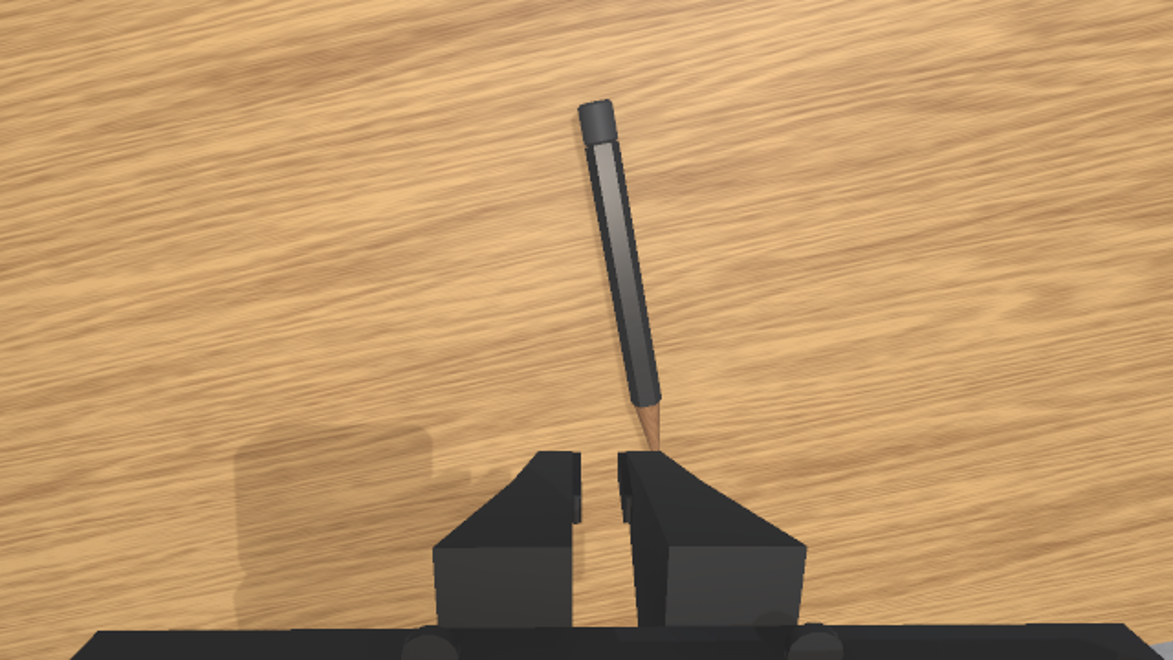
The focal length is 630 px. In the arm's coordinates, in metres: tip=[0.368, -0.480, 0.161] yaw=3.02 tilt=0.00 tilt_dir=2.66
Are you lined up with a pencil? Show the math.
Pencil: pixel (622, 263)
Where the gripper would land: (585, 304)
Offset right in the image: about 0.011 m
Offset up in the image: about 0.016 m
Image right, in the arm's axes = (cos(yaw), sin(yaw)) = (cos(3.02), sin(3.02)) = (-0.993, 0.121)
Image up, in the arm's axes = (-sin(yaw), cos(yaw)) = (-0.121, -0.993)
Move = offset right * image right + offset up * image up = 0.011 * (-0.993, 0.121) + 0.016 * (-0.121, -0.993) = (-0.013, -0.015) m
Target = tip + move = (0.368, -0.480) + (-0.013, -0.015) = (0.355, -0.495) m
Length of the move = sqrt((-0.013)^2 + (-0.015)^2) = 0.01985 m
Lined up (within 0.02 m)? 0.01985 < 0.02, so yes
